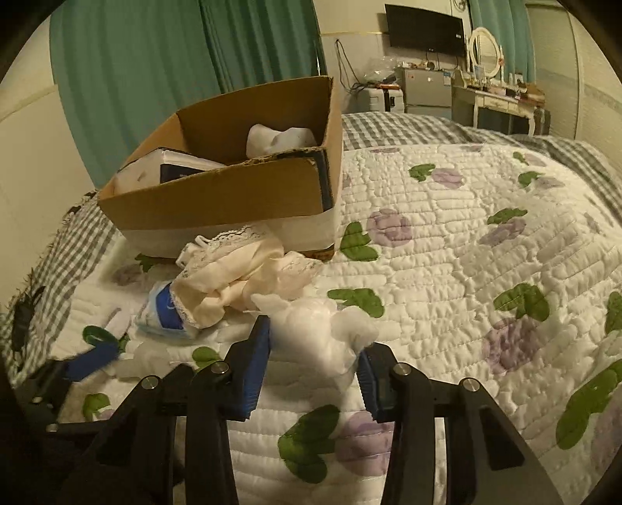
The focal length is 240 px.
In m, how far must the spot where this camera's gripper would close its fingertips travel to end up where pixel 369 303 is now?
0.05

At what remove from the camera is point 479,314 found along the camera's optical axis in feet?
0.44

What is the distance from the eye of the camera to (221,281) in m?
0.14

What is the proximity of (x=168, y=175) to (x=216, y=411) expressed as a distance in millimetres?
173

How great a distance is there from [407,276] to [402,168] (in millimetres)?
156

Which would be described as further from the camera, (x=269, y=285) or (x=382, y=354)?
(x=269, y=285)

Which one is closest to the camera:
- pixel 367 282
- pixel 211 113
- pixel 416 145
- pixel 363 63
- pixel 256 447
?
pixel 256 447

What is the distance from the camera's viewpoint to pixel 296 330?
9.9 centimetres

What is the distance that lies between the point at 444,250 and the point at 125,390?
301 millimetres

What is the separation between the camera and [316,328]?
0.10 metres

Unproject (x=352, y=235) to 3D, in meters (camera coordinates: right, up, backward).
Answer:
(0.038, 0.023, -0.216)

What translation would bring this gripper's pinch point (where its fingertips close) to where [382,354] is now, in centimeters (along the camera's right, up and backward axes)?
(2.7, 0.0, 4.3)

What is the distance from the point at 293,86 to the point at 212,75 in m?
1.92

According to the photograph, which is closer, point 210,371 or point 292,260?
point 210,371

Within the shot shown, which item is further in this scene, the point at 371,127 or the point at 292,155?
the point at 371,127

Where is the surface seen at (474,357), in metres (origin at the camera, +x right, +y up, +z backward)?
(0.103, -0.061, -0.117)

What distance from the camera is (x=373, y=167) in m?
0.27

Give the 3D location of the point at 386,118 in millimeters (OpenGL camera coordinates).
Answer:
(142, 269, -379)

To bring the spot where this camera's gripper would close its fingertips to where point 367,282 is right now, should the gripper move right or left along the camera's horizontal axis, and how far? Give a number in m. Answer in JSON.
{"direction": "right", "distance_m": 0.043}

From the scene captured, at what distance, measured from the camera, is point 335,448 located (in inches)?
3.76

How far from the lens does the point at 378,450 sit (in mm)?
95

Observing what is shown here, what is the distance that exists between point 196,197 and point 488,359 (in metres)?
0.22

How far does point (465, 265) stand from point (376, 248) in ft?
0.27

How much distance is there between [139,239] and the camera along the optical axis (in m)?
0.19

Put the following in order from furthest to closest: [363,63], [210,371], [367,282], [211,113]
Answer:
[363,63]
[211,113]
[367,282]
[210,371]

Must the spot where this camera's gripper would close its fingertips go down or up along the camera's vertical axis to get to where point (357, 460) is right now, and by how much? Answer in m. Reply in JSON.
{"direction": "down", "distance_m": 0.068}

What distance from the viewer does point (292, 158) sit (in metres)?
0.12
